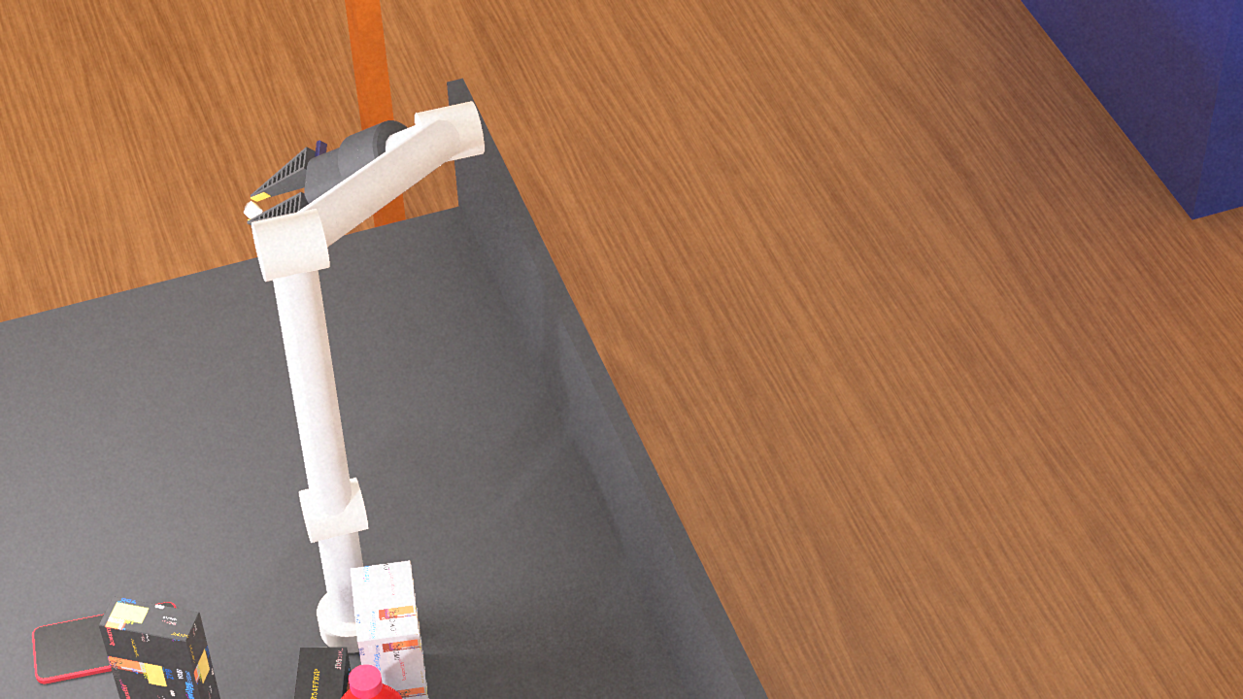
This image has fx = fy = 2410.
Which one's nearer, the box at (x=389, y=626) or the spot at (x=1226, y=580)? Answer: The box at (x=389, y=626) is closer to the camera.
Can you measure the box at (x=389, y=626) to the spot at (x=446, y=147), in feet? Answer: It comes to 1.5 ft.
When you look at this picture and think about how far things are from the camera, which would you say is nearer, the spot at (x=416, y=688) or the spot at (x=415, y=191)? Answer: Closer: the spot at (x=416, y=688)
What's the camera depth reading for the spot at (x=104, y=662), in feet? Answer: Roughly 8.0 ft.
